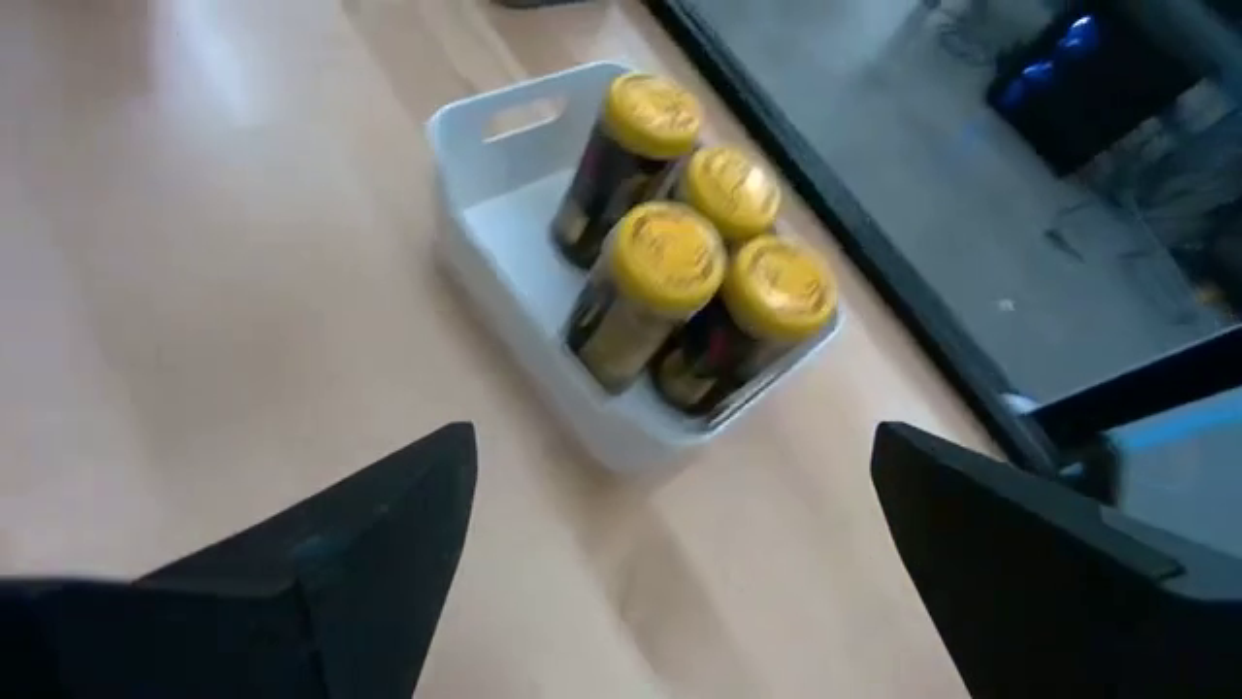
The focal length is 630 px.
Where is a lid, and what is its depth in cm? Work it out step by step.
Position in the image: (653, 113)
Edge pixels: (606, 101), (694, 131)
Size in pixels = √((694 - 606)² + (131 - 101)²) = 93 px
Actual size ≈ 4.3 cm
Depth = focal length × actual size / size in pixels = 630 × 4.3 / 93 = 29.1 cm
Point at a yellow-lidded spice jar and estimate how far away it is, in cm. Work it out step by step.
Position in the image: (656, 272)
Edge pixels: (602, 254), (677, 325)
Size in pixels = √((677 - 602)² + (325 - 254)²) = 103 px
Actual size ≈ 4.2 cm
Depth = focal length × actual size / size in pixels = 630 × 4.2 / 103 = 25.7 cm
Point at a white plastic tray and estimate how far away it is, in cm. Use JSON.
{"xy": [507, 173], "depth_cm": 36.2}
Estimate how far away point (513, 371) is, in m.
0.33
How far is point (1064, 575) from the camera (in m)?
0.07
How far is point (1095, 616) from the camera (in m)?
0.07
